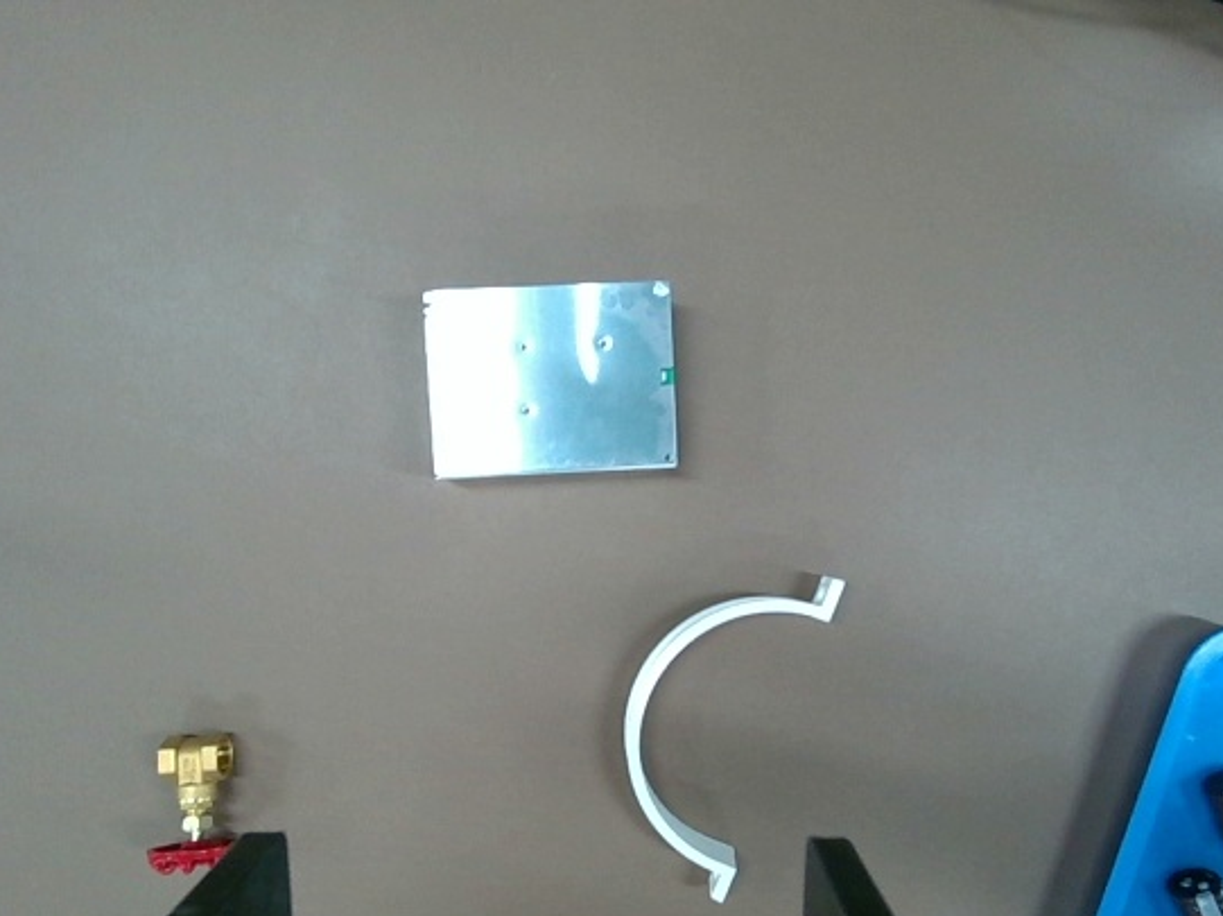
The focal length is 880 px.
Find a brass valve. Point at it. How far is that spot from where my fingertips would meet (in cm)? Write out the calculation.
Where the fingertips would meet: pixel (546, 883), depth: about 16.4 cm
Brass valve: pixel (191, 794), depth: about 49.0 cm
Ahead = object depth - fingertip depth = 49.0 - 16.4 = 32.6 cm
Right of the fingertips: about -22.1 cm
Down from the fingertips: about 7.4 cm
Total distance = sqrt(ahead^2 + right^2 + down^2) = sqrt(32.6^2 + (-22.1)^2 + 7.4^2) = 40.1 cm
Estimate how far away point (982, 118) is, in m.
0.498
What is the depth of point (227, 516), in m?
0.502
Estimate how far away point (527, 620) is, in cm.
51.4
